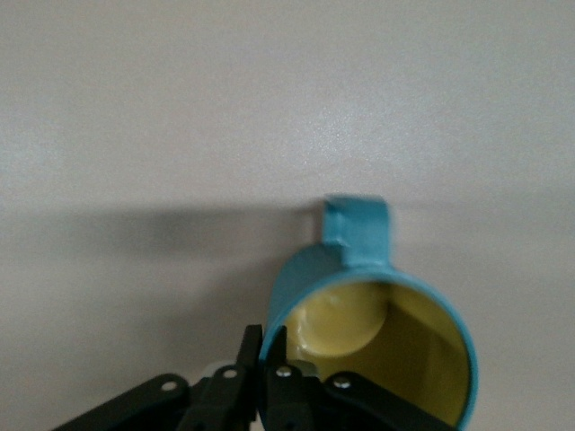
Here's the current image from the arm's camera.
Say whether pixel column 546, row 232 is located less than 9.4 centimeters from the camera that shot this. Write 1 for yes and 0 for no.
0
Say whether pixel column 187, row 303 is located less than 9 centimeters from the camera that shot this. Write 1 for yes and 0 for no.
0
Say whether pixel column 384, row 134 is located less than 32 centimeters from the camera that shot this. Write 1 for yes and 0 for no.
1
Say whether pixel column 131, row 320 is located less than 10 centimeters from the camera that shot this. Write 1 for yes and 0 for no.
0
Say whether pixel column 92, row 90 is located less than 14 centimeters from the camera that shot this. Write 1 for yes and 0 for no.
0
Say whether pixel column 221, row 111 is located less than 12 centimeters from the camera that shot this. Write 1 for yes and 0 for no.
0
